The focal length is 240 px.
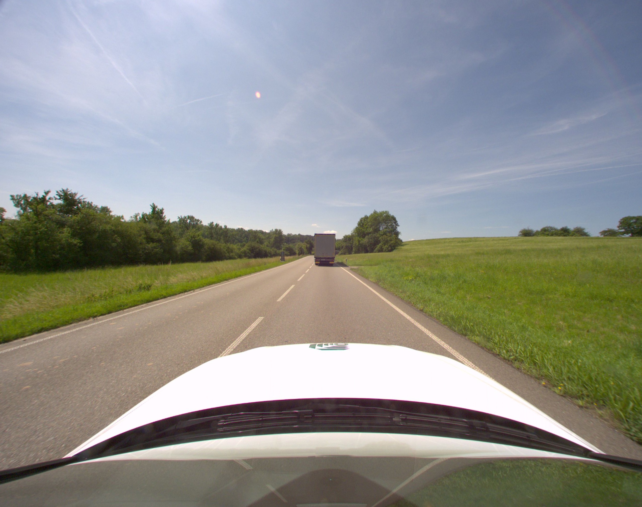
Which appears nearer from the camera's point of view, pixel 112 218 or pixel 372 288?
pixel 372 288

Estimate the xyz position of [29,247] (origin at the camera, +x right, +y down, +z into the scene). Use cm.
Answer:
(-2746, -38, 2224)

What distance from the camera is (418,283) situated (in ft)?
39.1

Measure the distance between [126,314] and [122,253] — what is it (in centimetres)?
3728

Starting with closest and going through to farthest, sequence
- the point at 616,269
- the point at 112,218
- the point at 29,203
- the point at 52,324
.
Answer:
the point at 52,324 < the point at 616,269 < the point at 29,203 < the point at 112,218

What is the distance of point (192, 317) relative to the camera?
5.79 meters

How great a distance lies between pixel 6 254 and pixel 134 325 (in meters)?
30.4

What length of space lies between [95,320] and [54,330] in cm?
74

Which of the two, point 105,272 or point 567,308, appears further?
point 105,272

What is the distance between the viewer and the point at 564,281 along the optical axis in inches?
392

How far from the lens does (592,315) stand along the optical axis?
6.22m

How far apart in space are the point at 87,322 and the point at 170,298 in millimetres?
2966

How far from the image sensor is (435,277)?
41.2 ft

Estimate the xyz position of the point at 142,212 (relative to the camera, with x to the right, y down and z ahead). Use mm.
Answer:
(-33300, -7042, 43642)

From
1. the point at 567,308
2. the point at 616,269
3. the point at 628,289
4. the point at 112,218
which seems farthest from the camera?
the point at 112,218

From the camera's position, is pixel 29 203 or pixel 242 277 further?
pixel 29 203

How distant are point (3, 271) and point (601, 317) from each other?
3795 centimetres

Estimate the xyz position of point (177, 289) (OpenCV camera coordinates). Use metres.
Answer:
(-5.97, 1.47, 9.68)

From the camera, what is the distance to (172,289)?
947cm

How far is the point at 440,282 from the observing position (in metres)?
11.6

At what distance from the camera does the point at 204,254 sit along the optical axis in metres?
59.5

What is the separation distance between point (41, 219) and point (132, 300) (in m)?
27.7

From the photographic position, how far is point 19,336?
14.6 ft
